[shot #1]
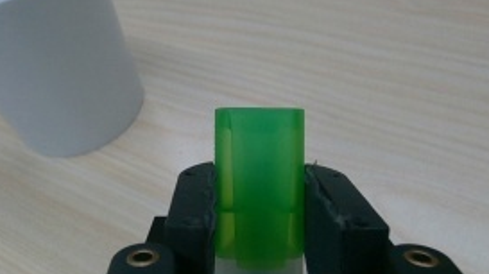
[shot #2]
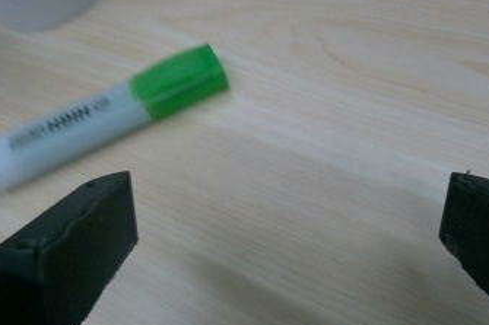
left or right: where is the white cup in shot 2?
Left.
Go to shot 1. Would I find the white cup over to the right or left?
Left.
